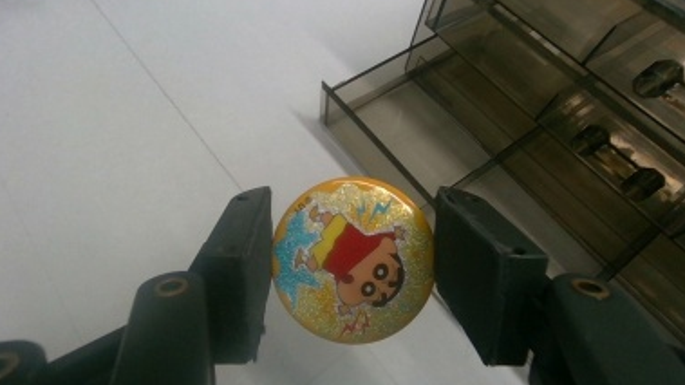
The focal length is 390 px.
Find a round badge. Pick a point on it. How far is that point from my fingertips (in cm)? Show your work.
Where the fingertips would meet: at (350, 219), depth: about 11.2 cm
Round badge: at (353, 248), depth: about 8.6 cm
Forward = object depth - fingertip depth = 8.6 - 11.2 = -2.6 cm
Right of the fingertips: about -0.1 cm
Down from the fingertips: about 0.5 cm
Distance = sqrt(forward^2 + right^2 + down^2) = sqrt((-2.6)^2 + (-0.1)^2 + 0.5^2) = 2.6 cm
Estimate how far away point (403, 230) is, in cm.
8.7
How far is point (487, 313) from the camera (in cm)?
7.2
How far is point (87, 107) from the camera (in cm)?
21.6
